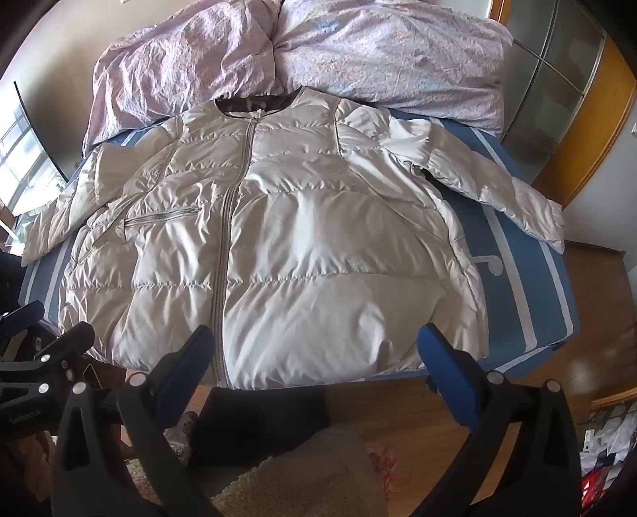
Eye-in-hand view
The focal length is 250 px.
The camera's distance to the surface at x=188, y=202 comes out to 26.8 centimeters.
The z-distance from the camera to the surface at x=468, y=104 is 42.3 centimeters.
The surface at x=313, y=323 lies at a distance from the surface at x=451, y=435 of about 72.0 centimeters.
